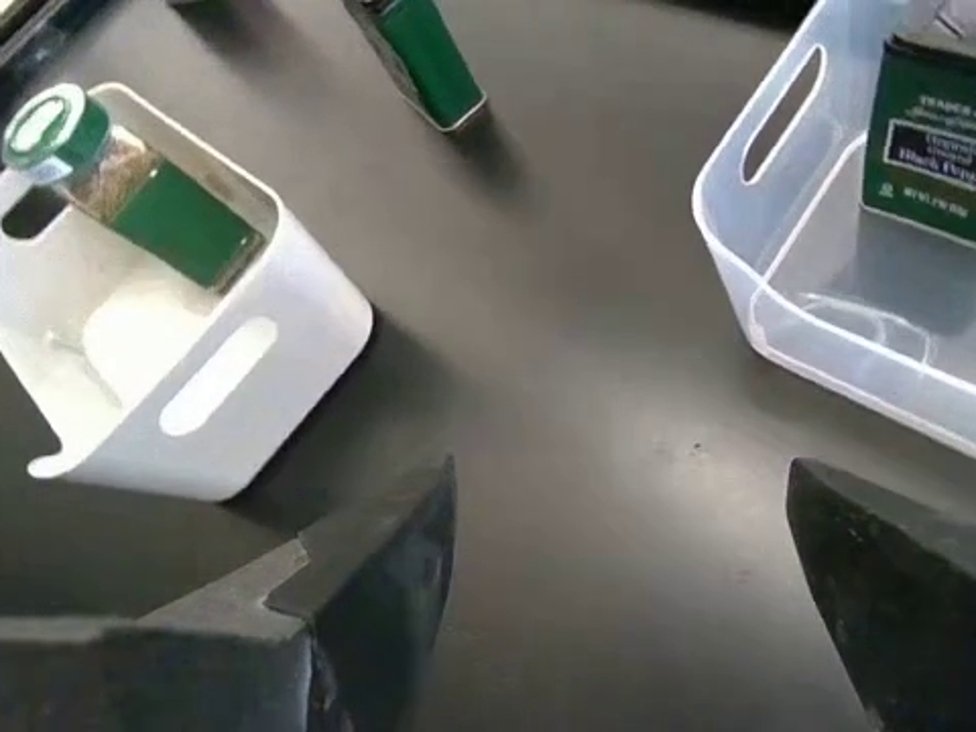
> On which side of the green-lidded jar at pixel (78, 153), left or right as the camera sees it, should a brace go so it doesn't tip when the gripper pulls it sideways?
Right
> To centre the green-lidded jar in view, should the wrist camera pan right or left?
Left
